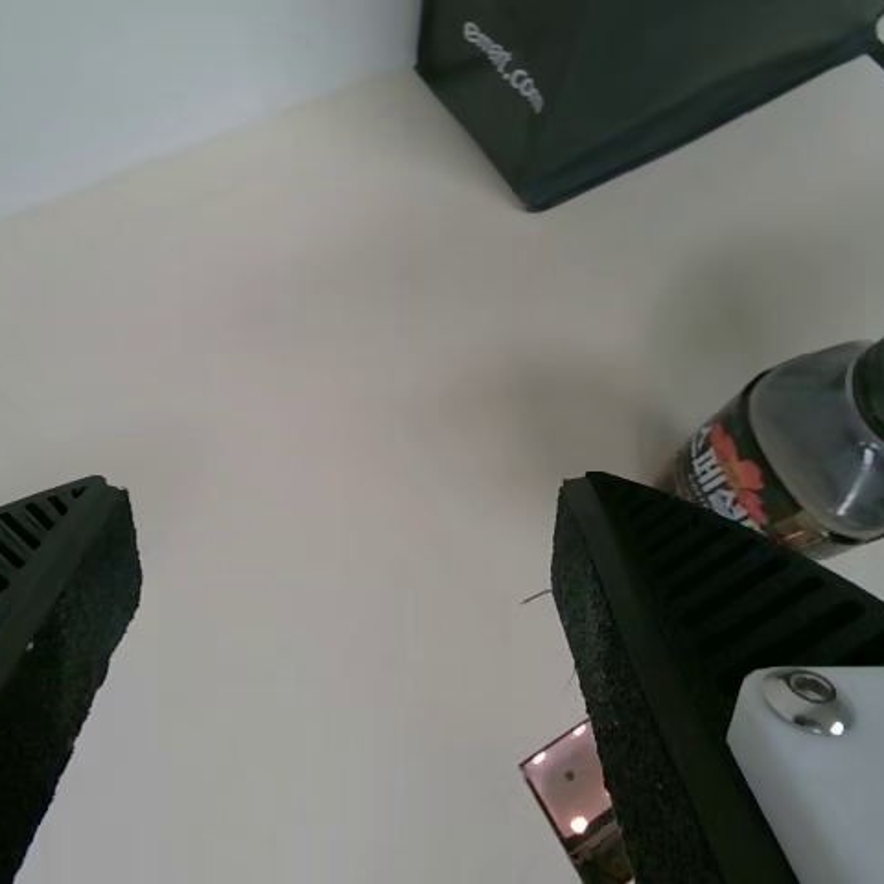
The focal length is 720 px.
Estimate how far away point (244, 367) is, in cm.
37.0
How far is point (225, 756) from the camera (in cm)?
30.4
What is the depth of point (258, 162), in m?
0.418
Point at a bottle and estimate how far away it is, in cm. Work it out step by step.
Position in the image: (846, 442)
Opposite edges: (802, 356), (869, 541)
Apparent span = sqrt((869 - 802)^2 + (541 - 356)^2) = 197 px
Real span: about 6.5 cm
Distance = focal length * real span / apparent span = 720 * 6.5 / 197 = 23.8 cm
